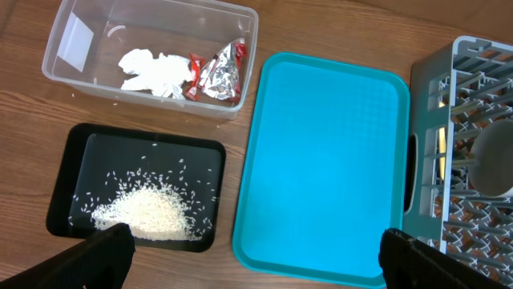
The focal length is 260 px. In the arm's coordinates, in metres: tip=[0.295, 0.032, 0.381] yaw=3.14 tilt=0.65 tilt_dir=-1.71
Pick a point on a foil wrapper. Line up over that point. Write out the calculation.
Foil wrapper: pixel (220, 85)
Going straight down, the gripper lands at: (235, 203)
Error right in the picture ≈ -0.033 m
Error up in the picture ≈ 0.218 m
Picture right, in the arm's axes = (cos(yaw), sin(yaw)) = (cos(3.14), sin(3.14)) = (-1.000, 0.002)
Picture up, in the arm's axes = (-sin(yaw), cos(yaw)) = (-0.002, -1.000)
Move = error right · picture right + error up · picture up = -0.033 · (-1.000, 0.002) + 0.218 · (-0.002, -1.000) = (0.033, -0.218) m
Target = tip + move = (0.295, 0.032) + (0.033, -0.218) = (0.328, -0.186) m
Length of the move = √(0.033² + (-0.218)²) = 0.220 m
Lined up before the move (within 0.02 m)? 0.220 ≥ 0.02, so no
